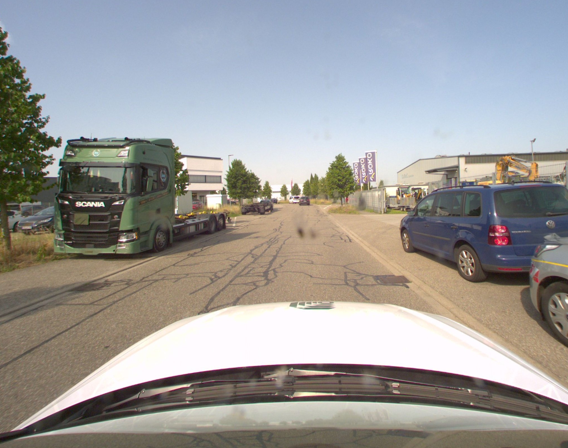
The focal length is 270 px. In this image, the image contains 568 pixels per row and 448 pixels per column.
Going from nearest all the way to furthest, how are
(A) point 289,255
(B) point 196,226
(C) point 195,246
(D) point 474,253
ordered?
(D) point 474,253
(A) point 289,255
(C) point 195,246
(B) point 196,226

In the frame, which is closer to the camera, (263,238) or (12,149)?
(12,149)

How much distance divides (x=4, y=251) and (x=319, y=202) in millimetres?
47900

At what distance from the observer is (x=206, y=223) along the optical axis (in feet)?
44.1

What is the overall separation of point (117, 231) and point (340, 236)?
762cm

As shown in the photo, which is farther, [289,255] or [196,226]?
[196,226]

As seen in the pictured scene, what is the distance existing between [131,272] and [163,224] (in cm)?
312

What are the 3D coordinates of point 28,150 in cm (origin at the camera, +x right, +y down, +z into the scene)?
(-731, -214, 838)

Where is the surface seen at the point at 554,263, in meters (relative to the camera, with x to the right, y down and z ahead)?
(2.65, 0.39, 2.47)

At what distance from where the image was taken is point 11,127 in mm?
7510

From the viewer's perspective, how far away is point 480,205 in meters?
4.07

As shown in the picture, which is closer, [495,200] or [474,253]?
[495,200]

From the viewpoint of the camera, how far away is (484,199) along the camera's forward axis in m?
4.08

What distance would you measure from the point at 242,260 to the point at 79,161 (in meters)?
5.49

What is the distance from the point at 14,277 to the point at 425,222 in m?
9.25

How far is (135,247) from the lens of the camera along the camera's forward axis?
8.30 meters

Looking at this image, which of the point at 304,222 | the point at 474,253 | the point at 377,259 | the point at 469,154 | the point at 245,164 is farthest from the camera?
the point at 469,154

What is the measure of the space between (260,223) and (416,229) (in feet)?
45.4

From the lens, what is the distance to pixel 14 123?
25.9 ft

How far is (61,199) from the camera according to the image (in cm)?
828

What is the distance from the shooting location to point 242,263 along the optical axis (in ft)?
23.0

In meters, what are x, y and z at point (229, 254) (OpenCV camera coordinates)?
(-1.56, 0.85, 8.40)

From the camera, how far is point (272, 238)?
36.3 ft
